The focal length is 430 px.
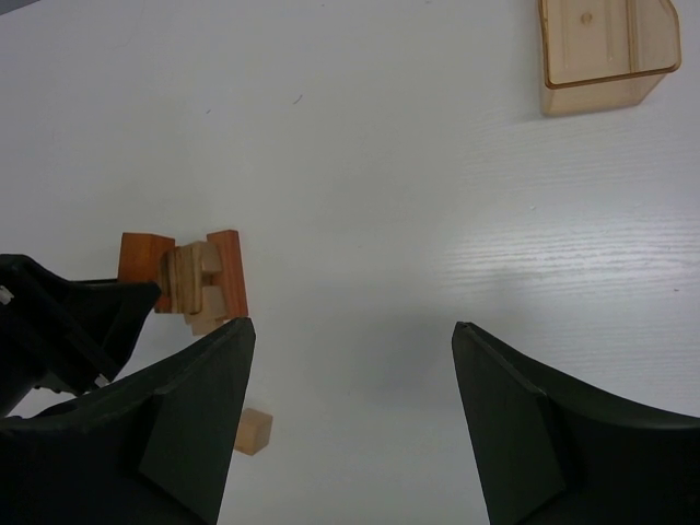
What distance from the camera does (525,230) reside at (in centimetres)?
35.6

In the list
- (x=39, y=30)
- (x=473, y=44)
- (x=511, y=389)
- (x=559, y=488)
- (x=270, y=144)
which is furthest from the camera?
(x=39, y=30)

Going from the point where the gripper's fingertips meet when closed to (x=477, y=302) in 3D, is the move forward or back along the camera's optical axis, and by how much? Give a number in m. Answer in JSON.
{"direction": "forward", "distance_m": 0.218}

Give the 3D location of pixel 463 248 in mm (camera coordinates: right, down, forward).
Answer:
(91, -16, 371)

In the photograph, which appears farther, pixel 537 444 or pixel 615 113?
pixel 615 113

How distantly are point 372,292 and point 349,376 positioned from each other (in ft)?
0.268

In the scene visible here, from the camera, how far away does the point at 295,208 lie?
0.423m

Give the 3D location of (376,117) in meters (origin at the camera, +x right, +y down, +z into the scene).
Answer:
(0.017, -0.139, 0.399)

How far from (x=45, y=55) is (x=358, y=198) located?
18.35 inches

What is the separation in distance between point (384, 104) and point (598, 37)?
7.09 inches

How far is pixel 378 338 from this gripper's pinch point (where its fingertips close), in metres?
0.249

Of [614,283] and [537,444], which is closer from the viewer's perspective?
[537,444]

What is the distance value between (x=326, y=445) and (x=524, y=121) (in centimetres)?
34.0

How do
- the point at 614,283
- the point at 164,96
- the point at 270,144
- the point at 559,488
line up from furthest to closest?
the point at 164,96
the point at 270,144
the point at 614,283
the point at 559,488

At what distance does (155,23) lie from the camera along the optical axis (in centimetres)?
48.5

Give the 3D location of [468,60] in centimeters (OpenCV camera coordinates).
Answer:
(9.7, -18.1, 37.4)

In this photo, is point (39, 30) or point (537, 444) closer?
point (537, 444)

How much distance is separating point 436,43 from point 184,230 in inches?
12.42

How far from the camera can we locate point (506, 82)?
0.363 metres

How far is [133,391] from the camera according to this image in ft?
0.275

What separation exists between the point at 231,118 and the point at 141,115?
0.400ft

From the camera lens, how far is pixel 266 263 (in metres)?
0.432

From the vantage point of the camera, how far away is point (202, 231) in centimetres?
45.7

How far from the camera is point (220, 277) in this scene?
1.406 feet

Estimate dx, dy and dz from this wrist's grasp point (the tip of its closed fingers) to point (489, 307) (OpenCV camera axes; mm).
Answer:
(114, 12, 215)

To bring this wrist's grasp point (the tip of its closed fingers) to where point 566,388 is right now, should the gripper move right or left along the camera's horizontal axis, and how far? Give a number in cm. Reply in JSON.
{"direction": "right", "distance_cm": 4.4}

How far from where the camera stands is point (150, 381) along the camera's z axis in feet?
0.294
